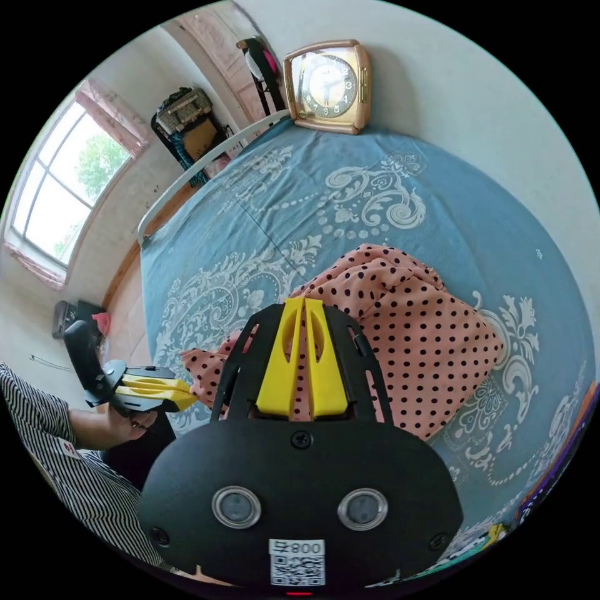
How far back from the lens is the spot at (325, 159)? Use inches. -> about 17 in
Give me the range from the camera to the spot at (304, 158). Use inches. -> about 18 in
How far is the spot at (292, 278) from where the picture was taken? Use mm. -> about 334 mm
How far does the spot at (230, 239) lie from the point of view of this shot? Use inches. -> about 17 in
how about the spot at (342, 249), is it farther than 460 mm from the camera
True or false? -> false
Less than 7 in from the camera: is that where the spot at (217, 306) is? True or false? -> false
